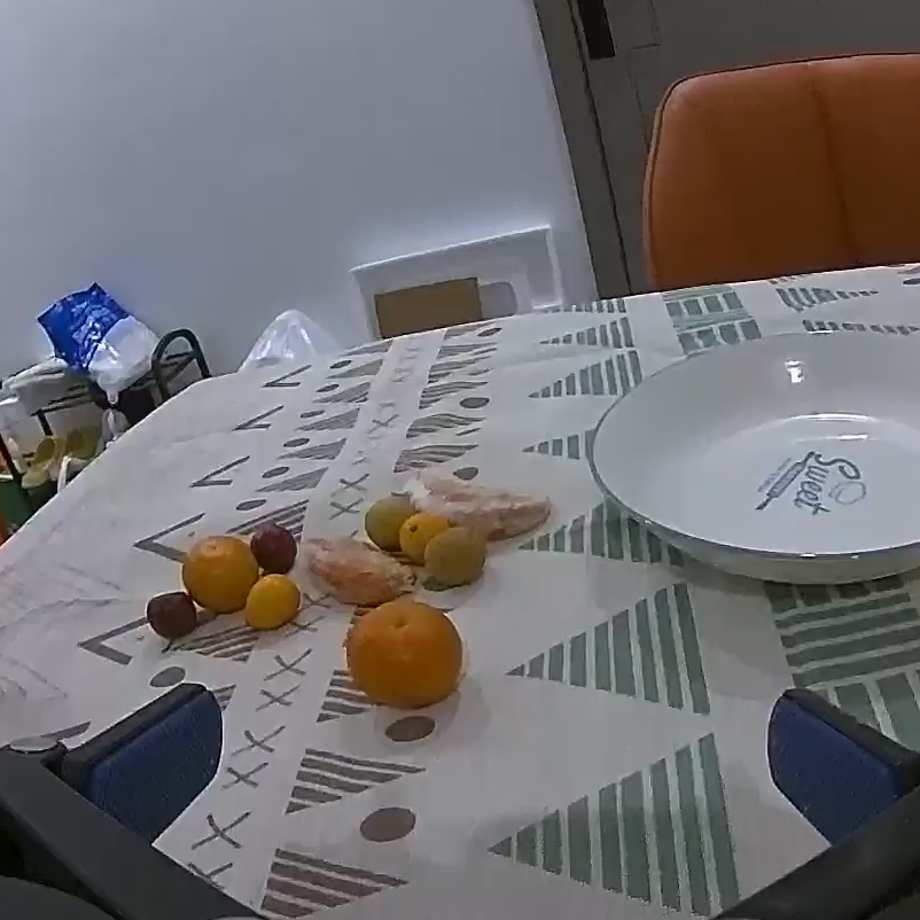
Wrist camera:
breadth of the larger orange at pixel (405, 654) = 1.7 in.
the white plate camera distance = 15.7 in.
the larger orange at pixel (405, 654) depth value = 12.2 in.
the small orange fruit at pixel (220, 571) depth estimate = 15.9 in.
